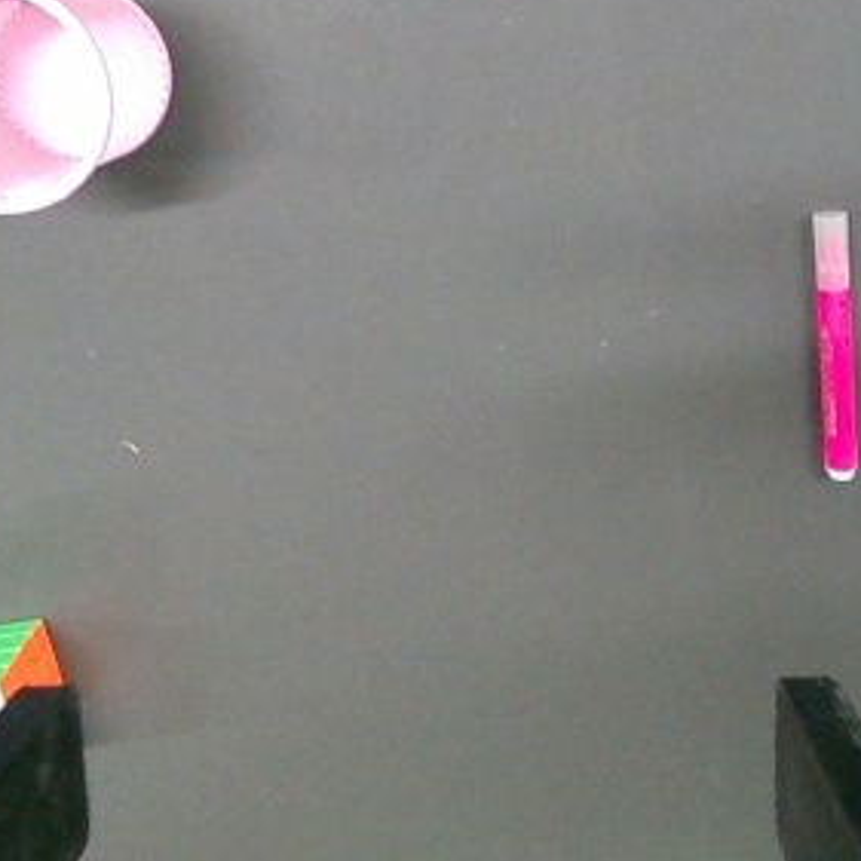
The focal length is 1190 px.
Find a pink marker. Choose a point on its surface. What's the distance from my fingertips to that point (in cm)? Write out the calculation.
Where the fingertips would meet: at (434, 759), depth: about 16.4 cm
Pink marker: at (828, 228), depth: about 55.1 cm
Ahead = object depth - fingertip depth = 55.1 - 16.4 = 38.7 cm
Right of the fingertips: about 15.9 cm
Down from the fingertips: about -10.0 cm
Straight-line distance = sqrt(ahead^2 + right^2 + down^2) = sqrt(38.7^2 + 15.9^2 + (-10.0)^2) = 43.0 cm
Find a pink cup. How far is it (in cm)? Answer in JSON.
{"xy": [13, 84], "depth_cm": 53.2}
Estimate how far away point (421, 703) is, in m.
0.635
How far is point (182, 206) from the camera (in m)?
0.559
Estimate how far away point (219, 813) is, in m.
0.658
